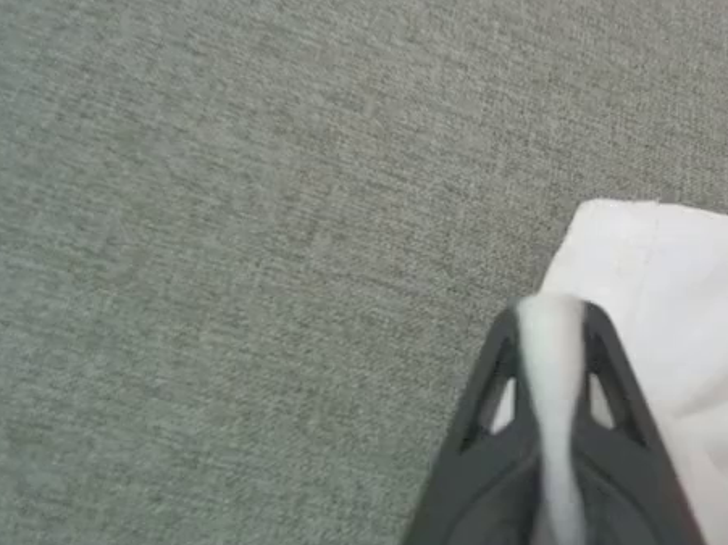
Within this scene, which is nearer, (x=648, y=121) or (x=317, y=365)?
(x=317, y=365)

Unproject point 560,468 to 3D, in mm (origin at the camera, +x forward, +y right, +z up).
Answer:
(76, 18, -19)

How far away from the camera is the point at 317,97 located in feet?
0.568

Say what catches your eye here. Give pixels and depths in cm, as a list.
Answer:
- white sleeve [715, 378]: 13.2 cm

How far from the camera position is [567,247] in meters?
0.154

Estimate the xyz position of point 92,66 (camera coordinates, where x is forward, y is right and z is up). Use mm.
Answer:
(168, -51, 40)

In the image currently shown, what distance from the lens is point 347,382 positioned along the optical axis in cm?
15.5

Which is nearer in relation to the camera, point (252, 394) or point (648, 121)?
point (252, 394)

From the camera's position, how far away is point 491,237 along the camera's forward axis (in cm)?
16.8

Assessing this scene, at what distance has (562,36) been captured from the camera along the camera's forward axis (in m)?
0.191

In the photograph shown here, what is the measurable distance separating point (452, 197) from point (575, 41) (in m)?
0.058

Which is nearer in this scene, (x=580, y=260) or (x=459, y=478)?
(x=459, y=478)

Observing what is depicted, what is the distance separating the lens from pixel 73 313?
0.153 metres

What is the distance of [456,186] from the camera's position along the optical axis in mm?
171

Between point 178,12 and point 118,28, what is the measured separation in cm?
1.2

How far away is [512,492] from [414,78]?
0.124 meters

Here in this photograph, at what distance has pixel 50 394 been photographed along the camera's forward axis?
14.8 cm
